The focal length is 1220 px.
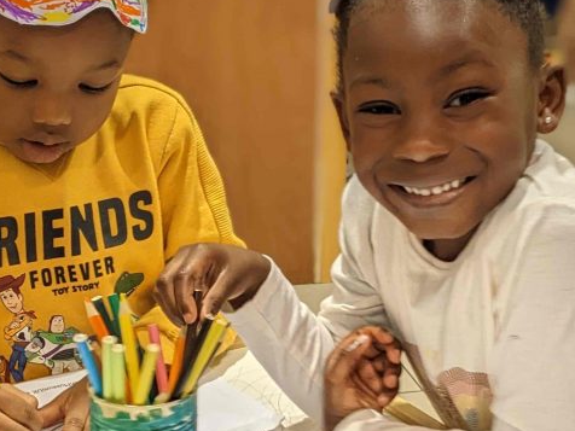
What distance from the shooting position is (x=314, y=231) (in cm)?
134

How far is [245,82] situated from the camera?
192 centimetres

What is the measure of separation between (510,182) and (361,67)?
0.14m

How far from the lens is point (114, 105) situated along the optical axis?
1.13 metres

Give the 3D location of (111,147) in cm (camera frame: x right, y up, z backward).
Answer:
(-16, 6, -112)

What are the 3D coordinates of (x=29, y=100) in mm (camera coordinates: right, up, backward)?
(-209, 93, -993)

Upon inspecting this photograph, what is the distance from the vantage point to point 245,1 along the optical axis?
2125 millimetres

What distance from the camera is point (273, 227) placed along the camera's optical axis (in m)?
1.34

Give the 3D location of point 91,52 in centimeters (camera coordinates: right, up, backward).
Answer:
(-16, 13, -98)

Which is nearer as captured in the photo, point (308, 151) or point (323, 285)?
point (323, 285)

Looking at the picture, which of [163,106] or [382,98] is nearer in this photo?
[382,98]

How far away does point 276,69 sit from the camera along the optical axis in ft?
6.65

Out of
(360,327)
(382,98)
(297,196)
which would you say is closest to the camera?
(382,98)

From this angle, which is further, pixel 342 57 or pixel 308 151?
pixel 308 151

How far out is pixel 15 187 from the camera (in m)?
1.07

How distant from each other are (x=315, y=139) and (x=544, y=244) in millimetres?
978

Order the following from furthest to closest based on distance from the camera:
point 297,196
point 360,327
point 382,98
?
point 297,196 → point 360,327 → point 382,98

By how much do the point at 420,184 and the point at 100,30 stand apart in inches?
11.6

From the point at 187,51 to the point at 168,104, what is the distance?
779mm

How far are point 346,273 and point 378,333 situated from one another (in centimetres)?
7

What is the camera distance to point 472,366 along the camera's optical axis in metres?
0.92

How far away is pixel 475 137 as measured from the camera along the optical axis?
0.85 metres

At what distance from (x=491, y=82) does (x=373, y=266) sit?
23cm
